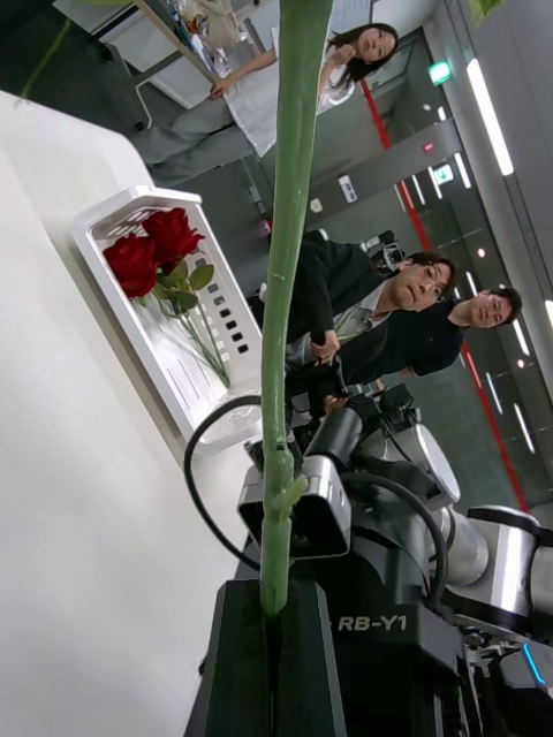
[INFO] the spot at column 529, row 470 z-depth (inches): 200.8
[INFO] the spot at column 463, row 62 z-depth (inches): 175.6
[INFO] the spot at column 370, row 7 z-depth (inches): 136.6
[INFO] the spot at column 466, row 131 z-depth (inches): 180.8
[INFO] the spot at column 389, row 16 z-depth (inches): 161.0
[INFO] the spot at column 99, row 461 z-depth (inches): 19.3
